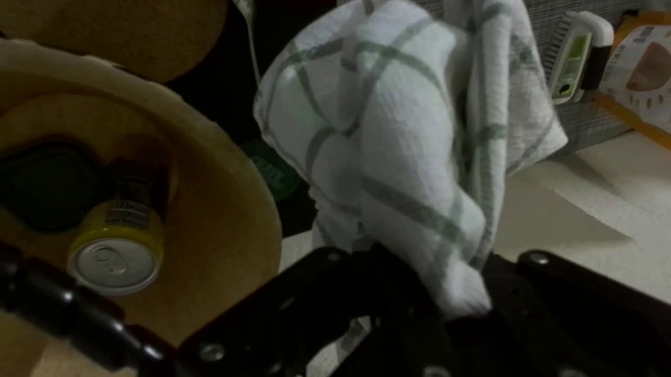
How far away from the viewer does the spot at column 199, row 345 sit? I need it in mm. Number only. 84
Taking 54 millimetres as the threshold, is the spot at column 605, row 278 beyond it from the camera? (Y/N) Y
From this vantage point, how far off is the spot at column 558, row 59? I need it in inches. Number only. 17.8
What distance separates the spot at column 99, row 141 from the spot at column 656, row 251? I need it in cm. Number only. 58.4
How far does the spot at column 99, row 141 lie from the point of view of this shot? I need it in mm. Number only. 351
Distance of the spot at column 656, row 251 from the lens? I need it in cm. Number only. 42.5
